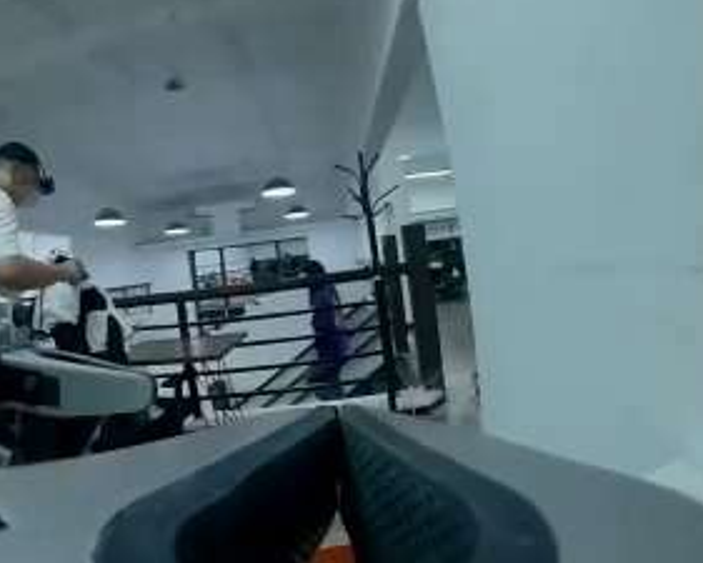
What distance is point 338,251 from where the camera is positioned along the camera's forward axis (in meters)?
5.088

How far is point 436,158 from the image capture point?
14.723 ft

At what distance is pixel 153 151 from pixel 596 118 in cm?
575.2

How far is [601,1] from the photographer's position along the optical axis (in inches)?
17.35

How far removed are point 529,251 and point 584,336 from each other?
26.8 centimetres

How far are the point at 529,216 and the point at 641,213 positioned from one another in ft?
1.223

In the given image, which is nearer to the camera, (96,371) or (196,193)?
(96,371)

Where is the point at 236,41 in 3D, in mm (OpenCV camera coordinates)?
(-1237, -2544, 3406)

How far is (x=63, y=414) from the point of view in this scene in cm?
20.6

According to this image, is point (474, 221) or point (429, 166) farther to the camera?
point (429, 166)

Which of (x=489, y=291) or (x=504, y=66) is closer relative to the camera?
(x=504, y=66)

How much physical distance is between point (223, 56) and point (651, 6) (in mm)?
4340

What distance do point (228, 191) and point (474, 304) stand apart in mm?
4557

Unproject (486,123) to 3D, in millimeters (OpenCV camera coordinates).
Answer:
(396, -446, 991)

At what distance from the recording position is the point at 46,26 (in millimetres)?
2423

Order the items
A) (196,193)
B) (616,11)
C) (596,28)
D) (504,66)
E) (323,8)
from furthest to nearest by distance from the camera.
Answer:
(196,193) > (323,8) > (504,66) > (596,28) > (616,11)

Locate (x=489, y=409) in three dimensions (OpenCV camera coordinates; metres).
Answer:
(0.509, 0.483, 1.359)

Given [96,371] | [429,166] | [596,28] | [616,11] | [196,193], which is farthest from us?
[196,193]

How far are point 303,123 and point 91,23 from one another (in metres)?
2.817

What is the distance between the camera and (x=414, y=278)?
2614 mm

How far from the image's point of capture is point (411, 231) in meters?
2.591

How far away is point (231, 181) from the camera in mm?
5076

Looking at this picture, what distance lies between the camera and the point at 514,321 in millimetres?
1058
